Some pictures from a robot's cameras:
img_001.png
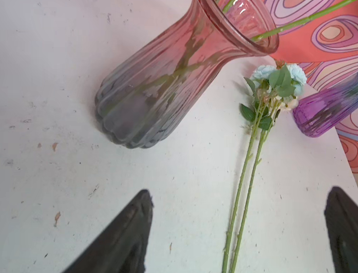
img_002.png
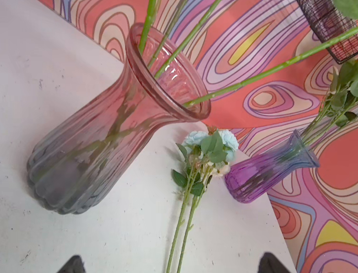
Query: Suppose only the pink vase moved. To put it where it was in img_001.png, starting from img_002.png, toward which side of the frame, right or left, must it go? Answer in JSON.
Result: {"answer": "right"}
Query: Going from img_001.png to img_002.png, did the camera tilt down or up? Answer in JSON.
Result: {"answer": "up"}
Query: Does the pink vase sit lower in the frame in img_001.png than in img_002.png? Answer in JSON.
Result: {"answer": "no"}
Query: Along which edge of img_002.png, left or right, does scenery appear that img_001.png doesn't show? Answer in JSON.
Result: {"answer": "right"}
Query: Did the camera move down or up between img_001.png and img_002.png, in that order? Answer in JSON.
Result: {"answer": "up"}
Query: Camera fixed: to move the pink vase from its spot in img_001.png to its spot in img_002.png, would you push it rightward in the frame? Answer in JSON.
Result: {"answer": "no"}
